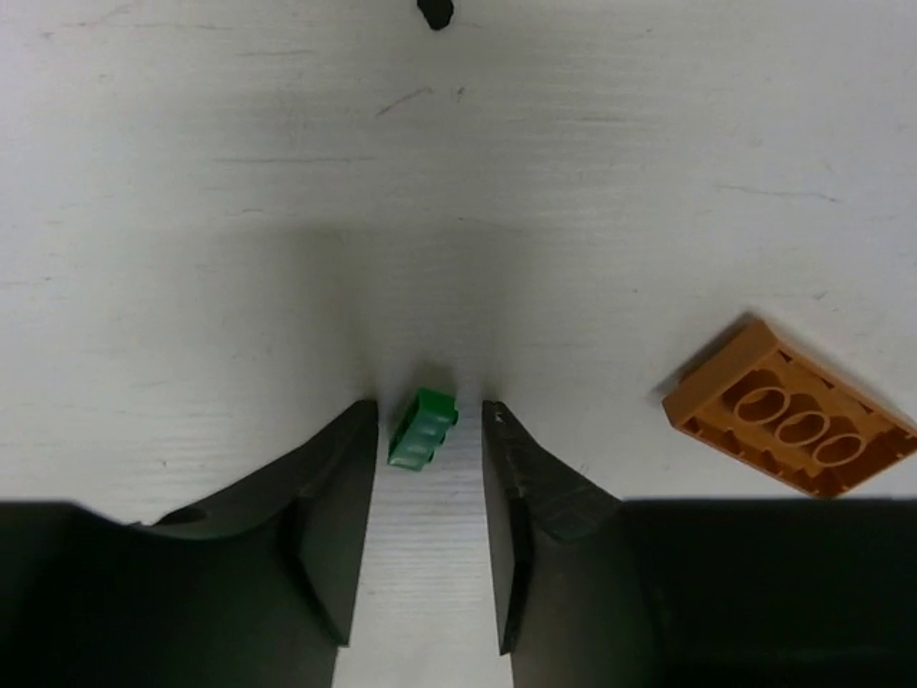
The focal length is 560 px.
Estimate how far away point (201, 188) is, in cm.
11.1
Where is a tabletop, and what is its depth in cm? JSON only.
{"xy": [602, 172], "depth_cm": 11.0}
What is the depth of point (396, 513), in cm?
18.1
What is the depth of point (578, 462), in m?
0.17
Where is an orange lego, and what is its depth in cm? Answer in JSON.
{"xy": [788, 423], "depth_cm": 14.6}
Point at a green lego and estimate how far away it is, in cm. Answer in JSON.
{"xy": [423, 430], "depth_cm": 14.6}
